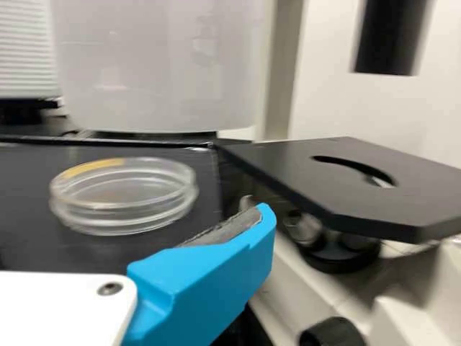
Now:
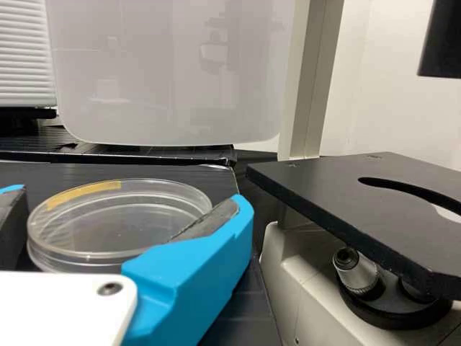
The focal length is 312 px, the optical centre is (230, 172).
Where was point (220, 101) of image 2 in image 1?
[210, 90]
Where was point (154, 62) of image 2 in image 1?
[150, 55]
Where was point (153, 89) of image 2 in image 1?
[150, 79]
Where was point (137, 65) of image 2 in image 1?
[135, 58]
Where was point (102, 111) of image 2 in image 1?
[104, 100]
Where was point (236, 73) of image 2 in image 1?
[224, 64]
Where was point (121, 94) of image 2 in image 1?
[121, 84]
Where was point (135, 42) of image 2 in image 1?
[133, 38]
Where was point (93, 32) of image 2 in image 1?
[95, 29]
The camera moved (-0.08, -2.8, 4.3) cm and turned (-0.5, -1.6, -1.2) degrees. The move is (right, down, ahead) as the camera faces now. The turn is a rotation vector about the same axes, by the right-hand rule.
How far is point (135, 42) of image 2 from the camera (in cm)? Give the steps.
In image 1: (133, 38)
Lens distortion: small
Corrected for the turn = (133, 38) rotated by (0.5, 1.6, 1.2) degrees = (145, 34)
Disparity in x = 145 - 135 = 10 px
Pixels from centre = 145 - 230 = -85 px
Depth = (focal length * move right - pixels from centre * move ahead) / disparity = (312 * (-0.08) - (-85) * 4.3) / 10 = (-24.96 - (-365.5)) / 10 = 340.54 / 10 = 34.1 cm
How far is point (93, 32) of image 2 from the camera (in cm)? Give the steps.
In image 1: (95, 29)
Lens distortion: small
Corrected for the turn = (95, 29) rotated by (0.5, 1.6, 1.2) degrees = (108, 25)
Disparity in x = 108 - 93 = 15 px
Pixels from centre = 108 - 230 = -122 px
Depth = (focal length * move right - pixels from centre * move ahead) / disparity = (312 * (-0.08) - (-122) * 4.3) / 15 = (-24.96 - (-524.6)) / 15 = 499.64 / 15 = 33.3 cm
